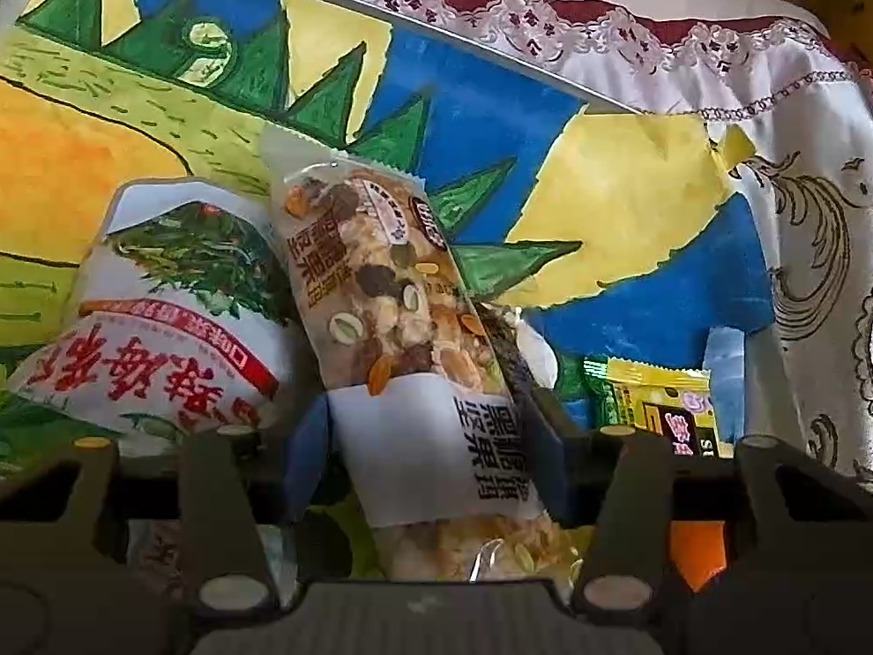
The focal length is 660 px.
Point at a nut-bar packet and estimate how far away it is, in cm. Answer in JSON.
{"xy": [423, 410], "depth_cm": 13.4}
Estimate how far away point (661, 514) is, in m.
0.074
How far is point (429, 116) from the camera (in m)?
0.291
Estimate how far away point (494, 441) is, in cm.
13.5
